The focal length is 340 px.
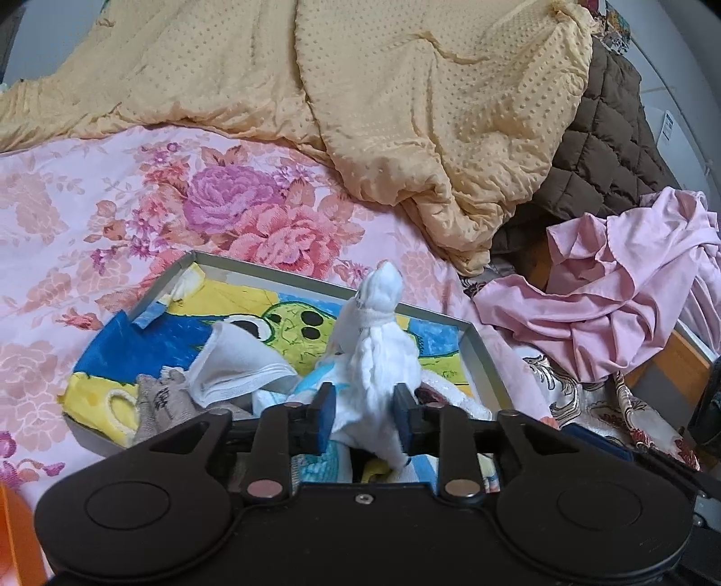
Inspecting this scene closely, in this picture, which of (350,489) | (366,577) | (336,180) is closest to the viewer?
(366,577)

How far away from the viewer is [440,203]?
0.481 m

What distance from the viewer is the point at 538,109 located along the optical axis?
46.7 cm

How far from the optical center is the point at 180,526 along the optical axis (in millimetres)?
44

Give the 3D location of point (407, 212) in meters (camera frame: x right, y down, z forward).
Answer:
(0.067, -0.158, 0.518)

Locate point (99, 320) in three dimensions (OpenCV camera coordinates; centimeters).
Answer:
(-23.9, 0.8, 23.5)

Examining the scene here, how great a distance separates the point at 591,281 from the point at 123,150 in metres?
0.704

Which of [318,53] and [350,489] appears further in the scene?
[318,53]

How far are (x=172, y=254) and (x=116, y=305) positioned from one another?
0.104 meters

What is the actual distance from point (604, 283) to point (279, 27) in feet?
2.475

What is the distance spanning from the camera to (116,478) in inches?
2.01

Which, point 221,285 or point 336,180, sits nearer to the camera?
point 221,285

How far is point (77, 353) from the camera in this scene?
0.199 meters

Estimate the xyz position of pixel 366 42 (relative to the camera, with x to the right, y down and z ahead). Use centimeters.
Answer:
(0.3, -59.9, 57.4)

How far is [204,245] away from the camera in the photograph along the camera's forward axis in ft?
1.229

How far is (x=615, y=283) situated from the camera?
0.359 metres

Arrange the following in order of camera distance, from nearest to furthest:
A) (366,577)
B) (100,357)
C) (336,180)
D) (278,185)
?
(366,577)
(100,357)
(278,185)
(336,180)

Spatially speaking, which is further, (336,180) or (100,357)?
(336,180)

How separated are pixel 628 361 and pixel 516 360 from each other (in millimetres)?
160

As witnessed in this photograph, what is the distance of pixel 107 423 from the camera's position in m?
0.156

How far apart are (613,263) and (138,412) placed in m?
0.545

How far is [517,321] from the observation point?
0.407 meters

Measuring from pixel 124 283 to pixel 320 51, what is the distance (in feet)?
1.837
